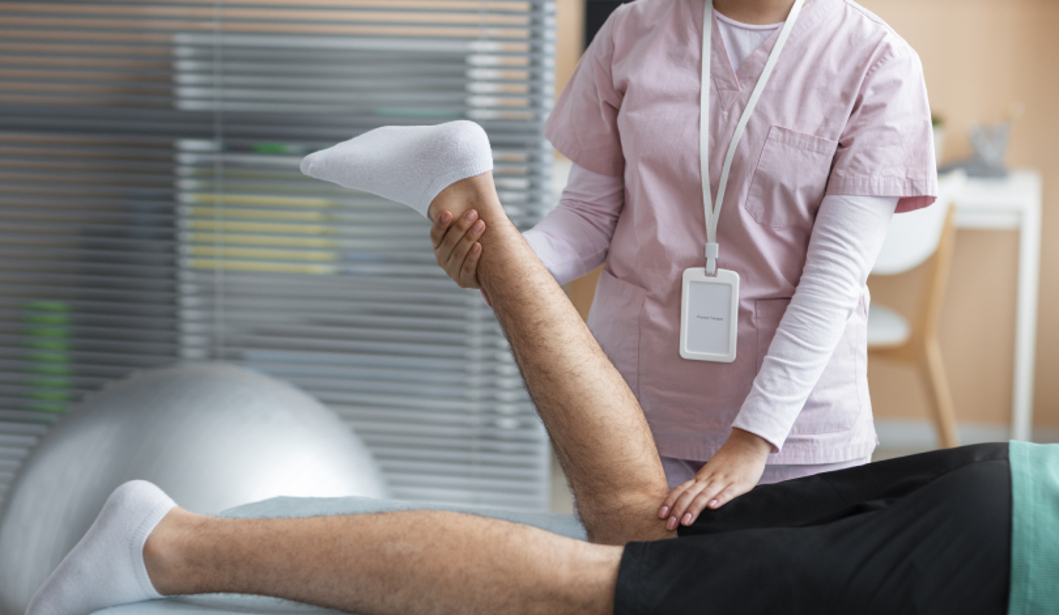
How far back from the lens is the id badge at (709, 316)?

approx. 197.6 centimeters

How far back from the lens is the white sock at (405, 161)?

approx. 199.6 centimeters

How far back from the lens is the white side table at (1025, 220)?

approx. 345.5 centimeters

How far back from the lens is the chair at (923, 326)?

approx. 345.3 centimeters

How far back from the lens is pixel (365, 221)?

approx. 305.5 centimeters

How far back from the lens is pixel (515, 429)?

approx. 308.3 centimeters

